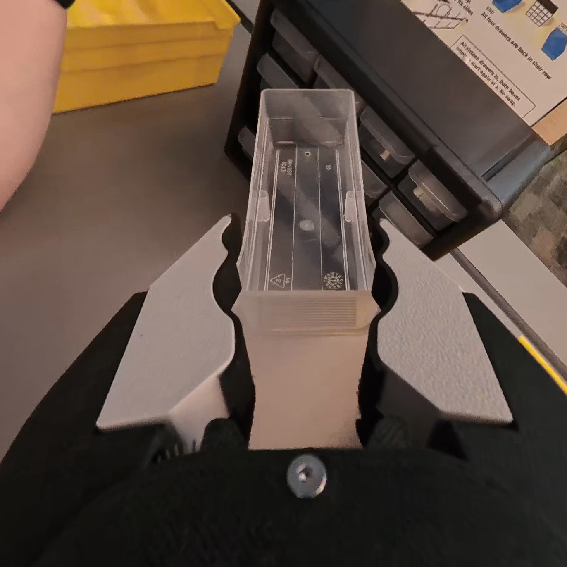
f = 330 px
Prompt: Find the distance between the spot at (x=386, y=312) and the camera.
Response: 3.3 in

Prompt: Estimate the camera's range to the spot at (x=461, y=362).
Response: 2.8 in

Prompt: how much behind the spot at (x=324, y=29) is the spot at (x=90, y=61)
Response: 4.2 in

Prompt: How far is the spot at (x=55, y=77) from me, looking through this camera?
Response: 10.2 in

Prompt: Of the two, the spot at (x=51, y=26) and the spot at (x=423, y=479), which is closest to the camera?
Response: The spot at (x=423, y=479)

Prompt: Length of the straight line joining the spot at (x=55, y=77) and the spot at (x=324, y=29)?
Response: 8.4 in

